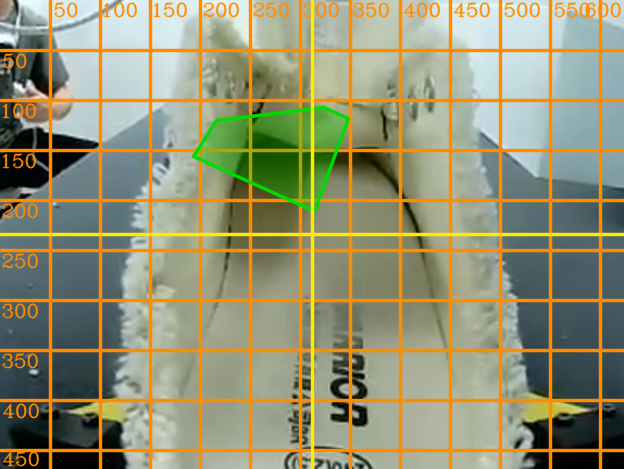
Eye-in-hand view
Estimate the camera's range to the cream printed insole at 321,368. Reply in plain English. I'd say 10.7 cm.
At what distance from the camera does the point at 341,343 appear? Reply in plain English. That's 11.6 cm.
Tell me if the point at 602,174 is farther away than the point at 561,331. Yes.
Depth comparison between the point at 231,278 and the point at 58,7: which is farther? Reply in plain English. That's the point at 58,7.
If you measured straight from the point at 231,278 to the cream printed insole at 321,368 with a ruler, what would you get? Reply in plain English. It comes to 4.4 cm.
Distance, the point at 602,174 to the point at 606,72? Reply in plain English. About 9.2 cm apart.
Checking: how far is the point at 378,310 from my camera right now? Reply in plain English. 12.6 cm or so.
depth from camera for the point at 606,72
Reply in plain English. Its depth is about 26.7 cm.
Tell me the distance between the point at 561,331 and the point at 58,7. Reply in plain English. About 192.0 cm apart.
